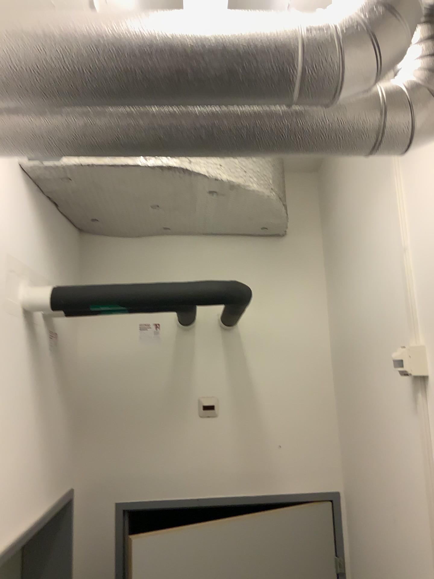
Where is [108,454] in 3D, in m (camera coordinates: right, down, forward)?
(-0.48, 0.76, 2.14)

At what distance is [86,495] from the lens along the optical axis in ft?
6.85

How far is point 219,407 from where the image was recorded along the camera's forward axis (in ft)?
7.27

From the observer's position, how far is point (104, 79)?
2.45 ft

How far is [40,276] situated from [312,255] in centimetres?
130

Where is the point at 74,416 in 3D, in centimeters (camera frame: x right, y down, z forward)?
(-63, 59, 216)

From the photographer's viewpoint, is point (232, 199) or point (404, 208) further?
point (232, 199)

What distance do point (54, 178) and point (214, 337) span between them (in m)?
1.02

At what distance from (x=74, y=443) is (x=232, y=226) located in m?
1.20

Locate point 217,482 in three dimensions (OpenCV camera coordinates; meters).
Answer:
(0.00, 0.89, 2.15)

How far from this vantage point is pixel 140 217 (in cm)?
207

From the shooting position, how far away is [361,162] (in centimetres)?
180

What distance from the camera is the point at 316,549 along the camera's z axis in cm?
208

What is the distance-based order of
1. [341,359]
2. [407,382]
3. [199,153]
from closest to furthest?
[199,153]
[407,382]
[341,359]

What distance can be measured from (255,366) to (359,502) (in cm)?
71

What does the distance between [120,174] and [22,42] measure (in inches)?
35.9

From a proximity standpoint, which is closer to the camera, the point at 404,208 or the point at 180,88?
the point at 180,88

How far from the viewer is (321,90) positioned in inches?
30.5

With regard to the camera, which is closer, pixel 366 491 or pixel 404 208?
pixel 404 208

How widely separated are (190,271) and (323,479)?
113 centimetres

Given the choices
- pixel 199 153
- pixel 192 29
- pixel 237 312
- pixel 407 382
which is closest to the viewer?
pixel 192 29

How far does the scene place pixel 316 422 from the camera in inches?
88.2

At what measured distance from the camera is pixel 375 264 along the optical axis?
5.52 ft
